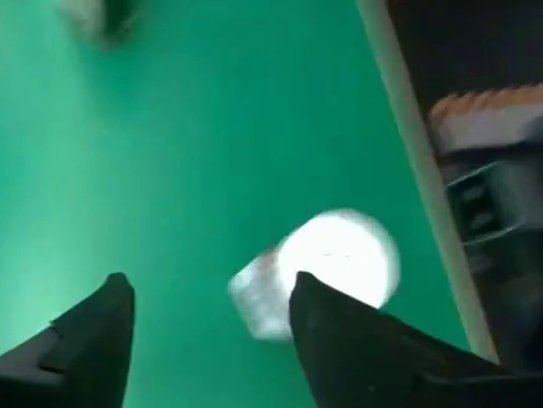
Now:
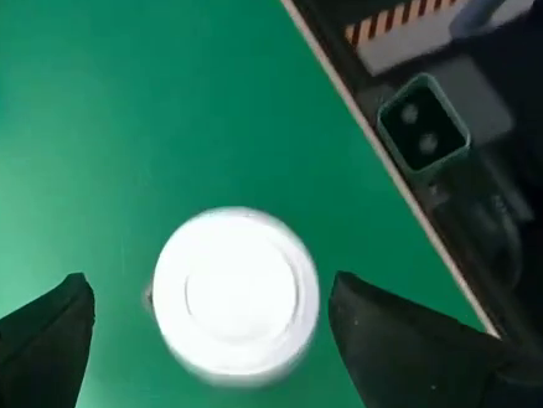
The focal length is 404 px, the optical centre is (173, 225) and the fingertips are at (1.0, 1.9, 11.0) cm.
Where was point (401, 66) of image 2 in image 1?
[472, 151]
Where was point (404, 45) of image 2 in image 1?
[479, 133]
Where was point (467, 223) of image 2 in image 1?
[501, 293]
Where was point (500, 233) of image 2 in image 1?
[526, 306]
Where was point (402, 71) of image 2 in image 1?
[477, 155]
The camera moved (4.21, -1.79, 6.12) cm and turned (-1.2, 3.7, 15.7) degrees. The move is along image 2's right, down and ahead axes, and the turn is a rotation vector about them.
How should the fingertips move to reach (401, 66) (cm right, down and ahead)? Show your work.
Same point in image 1: (472, 151)
Lens distortion: small
Corrected for the turn = (472, 151) rotated by (1.2, -3.7, -15.7) degrees = (405, 74)
Disparity in y = 74 - 66 = 8 px, too small to triangulate
Depth by eye: about 23.9 cm
Right of the camera: about 13.7 cm
Down from the camera: about -9.5 cm
Offset = (right, down, depth) - fingertips = (13.7, -9.5, 23.9) - (1.0, 1.9, 11.0) = (12.7, -11.4, 12.9) cm
Between the fingers? no
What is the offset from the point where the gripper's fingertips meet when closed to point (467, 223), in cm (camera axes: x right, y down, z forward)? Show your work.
Same point in image 1: (501, 293)
Lens distortion: small
Corrected for the turn = (501, 293) rotated by (1.2, -3.7, -15.7) degrees = (464, 198)
Disparity in y = 198 - 223 = -25 px
Pixels from centre = 198 - 225 = -27 px
Depth = (focal length * move down - pixels from centre * move ahead) / disparity = (404 * (-1.79) - (-27) * 6.12) / (-25) = (-723.16 - (-165.24)) / (-25) = -557.92 / (-25) = 22.3 cm
Right of the camera: about 16.5 cm
Down from the camera: about -0.1 cm
Offset = (right, down, depth) - fingertips = (16.5, -0.1, 22.3) - (1.0, 1.9, 11.0) = (15.5, -2.0, 11.3) cm
Between the fingers? no
